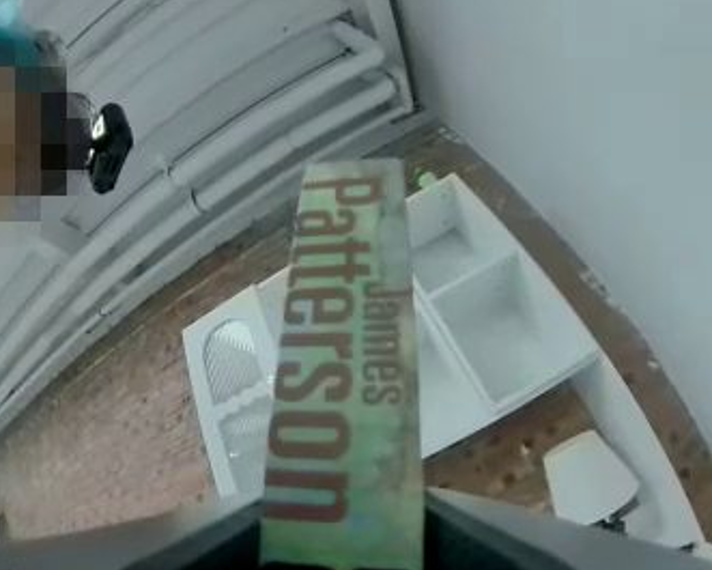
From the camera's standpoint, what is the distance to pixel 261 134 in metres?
1.28

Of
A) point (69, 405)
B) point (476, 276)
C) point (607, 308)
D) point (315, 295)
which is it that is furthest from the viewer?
point (69, 405)

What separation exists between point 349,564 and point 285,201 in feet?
5.37

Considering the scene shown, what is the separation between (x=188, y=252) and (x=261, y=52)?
1014 millimetres

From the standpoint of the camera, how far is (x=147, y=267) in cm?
146.3

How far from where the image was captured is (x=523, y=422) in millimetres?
856

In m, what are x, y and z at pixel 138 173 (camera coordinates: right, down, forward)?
(-1.072, -0.588, 1.423)

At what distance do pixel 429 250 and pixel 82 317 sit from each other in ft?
5.74

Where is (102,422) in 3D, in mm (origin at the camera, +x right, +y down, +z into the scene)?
(-1338, 688, 1332)

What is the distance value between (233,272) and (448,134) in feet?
4.00

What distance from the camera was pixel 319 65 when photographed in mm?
1468

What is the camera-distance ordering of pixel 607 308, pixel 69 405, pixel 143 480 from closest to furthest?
pixel 607 308, pixel 143 480, pixel 69 405

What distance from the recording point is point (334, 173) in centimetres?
12.7

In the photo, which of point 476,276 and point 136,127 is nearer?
point 476,276

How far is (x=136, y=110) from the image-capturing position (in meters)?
1.23

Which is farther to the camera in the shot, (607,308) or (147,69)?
(147,69)

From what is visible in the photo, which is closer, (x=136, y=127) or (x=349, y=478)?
(x=349, y=478)

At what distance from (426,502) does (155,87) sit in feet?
5.68

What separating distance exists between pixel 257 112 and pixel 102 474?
1.83 m

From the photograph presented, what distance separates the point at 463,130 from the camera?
140.4 cm

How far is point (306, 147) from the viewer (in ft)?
4.64

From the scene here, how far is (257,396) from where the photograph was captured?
786mm

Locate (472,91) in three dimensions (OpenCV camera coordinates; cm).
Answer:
(44.8, -75.8, 116.1)
